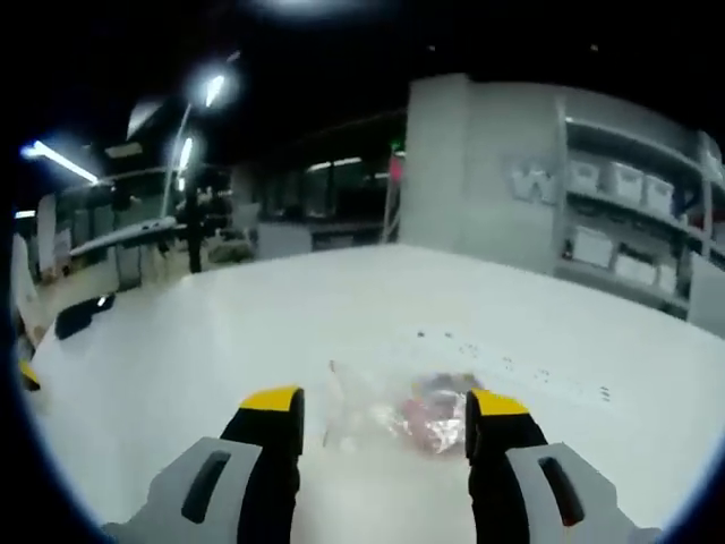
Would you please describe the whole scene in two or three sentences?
A wide-angle view looks past two black gripper fingers with yellow tips towards a white table, where some clear plastic packaging with reddish contents lies. A dark object sits near the table's left edge. Behind the table are a pale wall, shelves holding white bins, and a dim indoor space with bright lights.
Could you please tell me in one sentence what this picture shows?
A gripper with two yellow-tipped black fingers is positioned over a white table, with clear, shiny plastic packaging between or just beyond its fingers.
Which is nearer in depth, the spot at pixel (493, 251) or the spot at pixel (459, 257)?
spot at pixel (459, 257)
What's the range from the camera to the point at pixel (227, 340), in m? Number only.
0.239
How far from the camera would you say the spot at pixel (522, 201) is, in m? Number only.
2.542
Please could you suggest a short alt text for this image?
Gripper reaching towards plastic packaging on white table
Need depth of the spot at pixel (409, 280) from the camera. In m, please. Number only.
0.533
